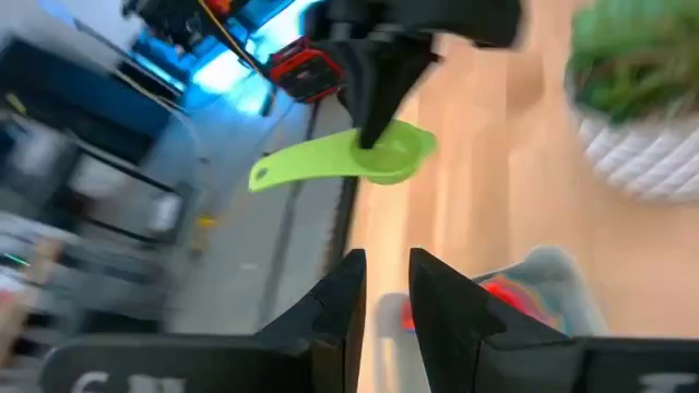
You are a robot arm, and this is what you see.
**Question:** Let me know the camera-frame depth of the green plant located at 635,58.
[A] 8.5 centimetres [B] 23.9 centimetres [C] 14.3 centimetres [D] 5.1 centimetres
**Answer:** B

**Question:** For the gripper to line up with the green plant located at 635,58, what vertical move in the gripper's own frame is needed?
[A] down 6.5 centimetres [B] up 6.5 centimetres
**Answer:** B

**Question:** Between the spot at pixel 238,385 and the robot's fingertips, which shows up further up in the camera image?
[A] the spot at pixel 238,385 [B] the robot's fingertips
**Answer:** B

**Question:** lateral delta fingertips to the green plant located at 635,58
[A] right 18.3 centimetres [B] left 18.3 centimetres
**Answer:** A

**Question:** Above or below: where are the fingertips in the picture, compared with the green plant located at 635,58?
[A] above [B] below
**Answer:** B

